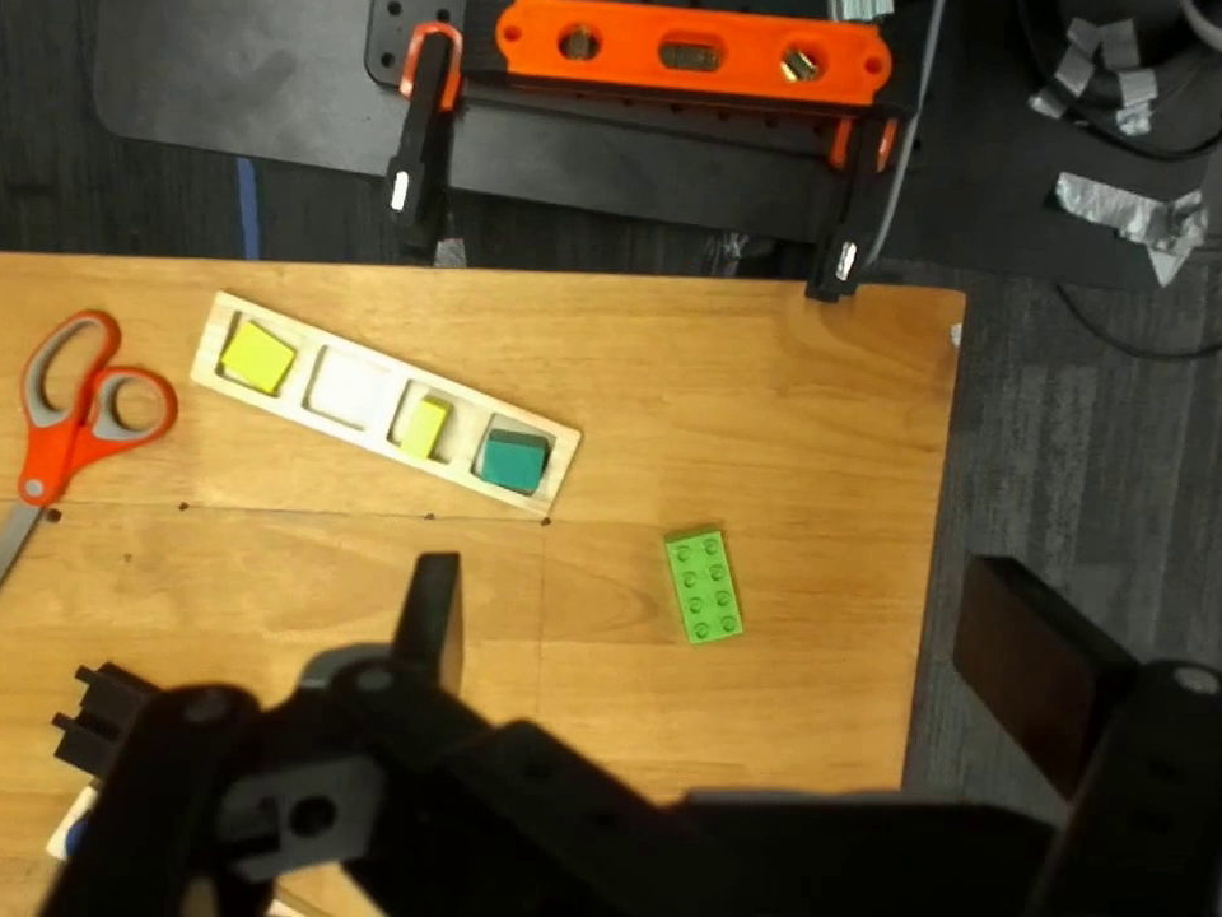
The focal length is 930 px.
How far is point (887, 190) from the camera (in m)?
0.476
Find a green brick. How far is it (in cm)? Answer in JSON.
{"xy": [703, 585], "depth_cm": 53.5}
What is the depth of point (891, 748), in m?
0.573
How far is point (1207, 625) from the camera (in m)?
1.489
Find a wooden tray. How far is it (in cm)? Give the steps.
Pixel: (373, 437)
Endpoints: (202, 334), (564, 476)
Apparent size = √((564 - 202)² + (476 - 334)²) = 389 px
True size ≈ 21.6 cm
Distance from the camera = focal length × true size / apparent size = 930 × 21.6 / 389 = 51.6 cm
